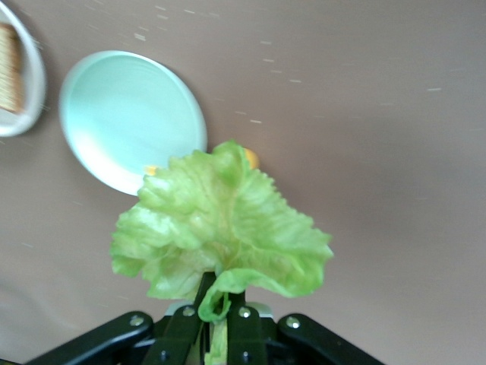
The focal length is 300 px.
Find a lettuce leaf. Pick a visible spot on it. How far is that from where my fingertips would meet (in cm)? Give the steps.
Where the fingertips would meet: at (225, 291), depth ~ 16.4 cm
Lettuce leaf: at (209, 213), depth ~ 15.2 cm
Ahead = object depth - fingertip depth = 15.2 - 16.4 = -1.2 cm
Right of the fingertips ~ -0.7 cm
Down from the fingertips ~ -4.5 cm
Distance = sqrt(ahead**2 + right**2 + down**2) = sqrt((-1.2)**2 + (-0.7)**2 + (-4.5)**2) = 4.7 cm
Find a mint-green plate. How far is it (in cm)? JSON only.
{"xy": [130, 115], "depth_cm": 40.8}
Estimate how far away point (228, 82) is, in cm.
37.2
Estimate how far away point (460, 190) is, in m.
0.391
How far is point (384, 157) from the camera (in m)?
0.386
